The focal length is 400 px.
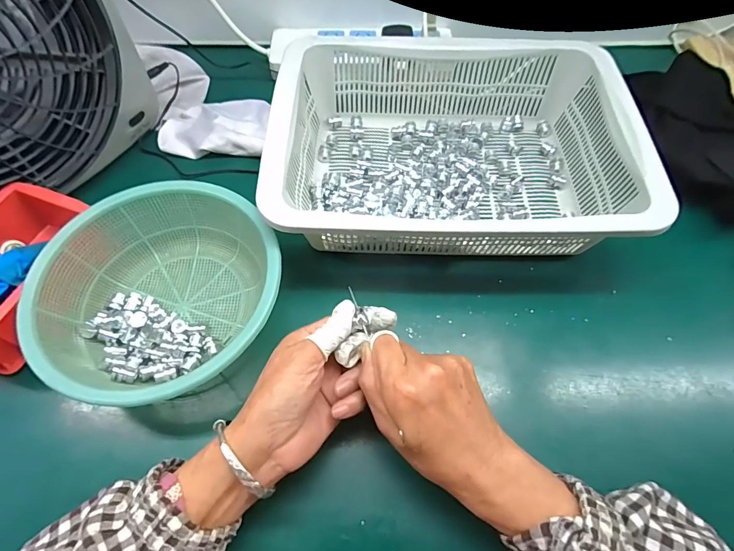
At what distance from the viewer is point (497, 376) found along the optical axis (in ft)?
1.094

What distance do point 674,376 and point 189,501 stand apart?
0.381 metres

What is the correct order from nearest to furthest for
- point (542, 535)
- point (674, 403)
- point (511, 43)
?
1. point (542, 535)
2. point (674, 403)
3. point (511, 43)

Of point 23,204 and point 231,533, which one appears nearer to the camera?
point 231,533

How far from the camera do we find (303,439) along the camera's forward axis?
0.841ft

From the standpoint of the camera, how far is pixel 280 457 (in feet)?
0.810

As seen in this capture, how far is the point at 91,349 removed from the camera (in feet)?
1.072

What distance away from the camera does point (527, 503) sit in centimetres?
23.2

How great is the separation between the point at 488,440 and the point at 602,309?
0.199m

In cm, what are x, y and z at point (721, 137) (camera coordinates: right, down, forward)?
(37.5, -14.6, 42.1)

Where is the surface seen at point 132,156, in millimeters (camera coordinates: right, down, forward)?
(-271, -138, 459)

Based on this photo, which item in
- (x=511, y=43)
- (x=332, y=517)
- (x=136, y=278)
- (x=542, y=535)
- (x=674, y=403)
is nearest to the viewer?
(x=542, y=535)

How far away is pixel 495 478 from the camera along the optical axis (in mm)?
235

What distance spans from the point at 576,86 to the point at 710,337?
0.912 feet

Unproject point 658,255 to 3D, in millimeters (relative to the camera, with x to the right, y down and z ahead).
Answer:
(294, -20, 400)

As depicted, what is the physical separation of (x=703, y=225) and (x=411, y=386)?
0.388 m

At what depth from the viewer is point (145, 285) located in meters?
0.370

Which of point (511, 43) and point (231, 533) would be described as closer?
point (231, 533)

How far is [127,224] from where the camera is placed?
0.360 meters

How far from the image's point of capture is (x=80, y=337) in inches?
12.75

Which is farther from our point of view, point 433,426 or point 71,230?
point 71,230

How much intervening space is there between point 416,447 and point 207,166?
1.234ft

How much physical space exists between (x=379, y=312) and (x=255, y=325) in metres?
0.091
